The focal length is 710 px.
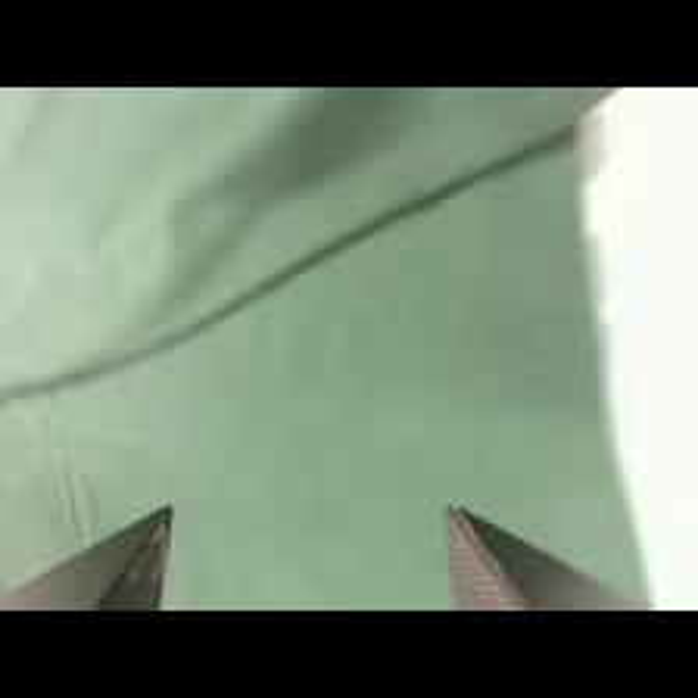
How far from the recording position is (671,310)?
189 mm

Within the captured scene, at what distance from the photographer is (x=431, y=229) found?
0.23 meters

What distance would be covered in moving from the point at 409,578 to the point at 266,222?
0.498ft

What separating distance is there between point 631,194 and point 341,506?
0.16 metres

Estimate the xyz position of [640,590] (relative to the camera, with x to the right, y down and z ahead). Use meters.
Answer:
(0.101, 0.061, 0.215)

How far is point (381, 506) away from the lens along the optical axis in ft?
0.92

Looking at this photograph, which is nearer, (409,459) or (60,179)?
(409,459)

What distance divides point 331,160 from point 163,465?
0.20 meters

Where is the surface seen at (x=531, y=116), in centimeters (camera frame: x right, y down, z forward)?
(6.5, -7.7, 20.4)

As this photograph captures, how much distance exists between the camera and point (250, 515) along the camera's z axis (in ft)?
1.12

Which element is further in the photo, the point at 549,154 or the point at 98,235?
the point at 98,235

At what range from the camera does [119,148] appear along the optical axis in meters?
0.34

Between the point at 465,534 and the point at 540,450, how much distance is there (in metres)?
0.06

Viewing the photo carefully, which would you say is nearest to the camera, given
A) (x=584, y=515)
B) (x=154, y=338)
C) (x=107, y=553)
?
(x=107, y=553)

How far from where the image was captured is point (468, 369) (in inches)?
9.42

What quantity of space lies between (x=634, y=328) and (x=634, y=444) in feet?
0.11

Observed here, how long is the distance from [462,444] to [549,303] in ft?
0.19

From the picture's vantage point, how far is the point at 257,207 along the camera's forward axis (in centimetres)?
28.7

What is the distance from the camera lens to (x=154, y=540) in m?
0.17

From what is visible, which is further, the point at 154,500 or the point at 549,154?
the point at 154,500

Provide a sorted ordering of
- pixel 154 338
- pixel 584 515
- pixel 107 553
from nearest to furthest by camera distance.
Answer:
pixel 107 553
pixel 584 515
pixel 154 338

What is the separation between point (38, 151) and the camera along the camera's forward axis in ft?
1.28

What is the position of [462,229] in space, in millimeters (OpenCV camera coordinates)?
(51, -50, 227)
